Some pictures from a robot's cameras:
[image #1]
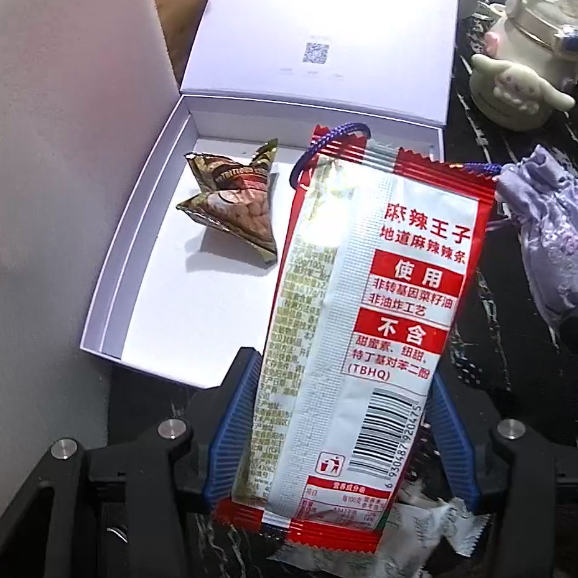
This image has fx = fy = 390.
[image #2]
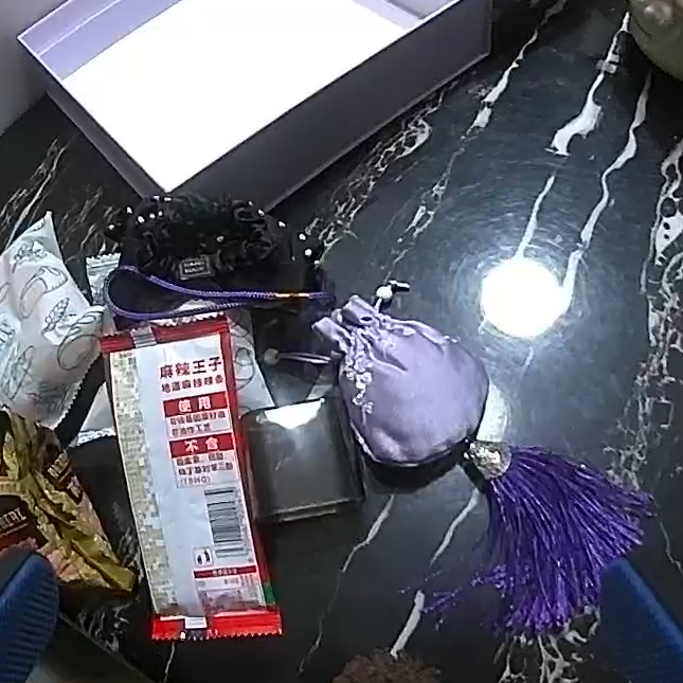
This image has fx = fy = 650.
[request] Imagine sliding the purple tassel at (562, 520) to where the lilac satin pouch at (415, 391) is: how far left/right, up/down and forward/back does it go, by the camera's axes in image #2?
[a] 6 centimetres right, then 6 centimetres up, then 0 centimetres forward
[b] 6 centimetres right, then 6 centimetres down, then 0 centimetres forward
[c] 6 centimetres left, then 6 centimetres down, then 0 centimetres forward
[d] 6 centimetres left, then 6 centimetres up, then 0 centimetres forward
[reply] d
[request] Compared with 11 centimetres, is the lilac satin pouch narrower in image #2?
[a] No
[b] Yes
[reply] b
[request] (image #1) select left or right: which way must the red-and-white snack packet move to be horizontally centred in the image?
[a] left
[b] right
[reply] a
